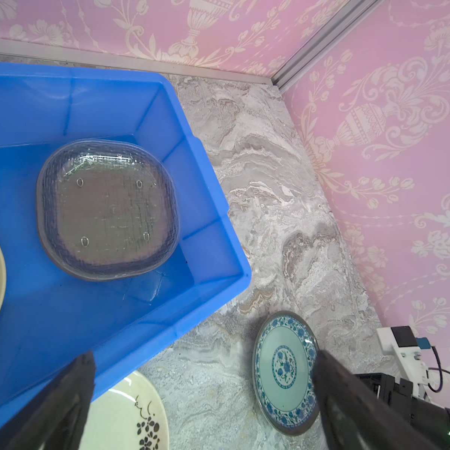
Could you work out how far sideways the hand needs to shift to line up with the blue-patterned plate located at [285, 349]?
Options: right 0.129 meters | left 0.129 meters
right 0.129 meters
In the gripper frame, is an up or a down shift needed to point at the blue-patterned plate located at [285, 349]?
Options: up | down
down
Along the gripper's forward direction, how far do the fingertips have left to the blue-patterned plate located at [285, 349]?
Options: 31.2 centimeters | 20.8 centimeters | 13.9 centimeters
20.8 centimeters
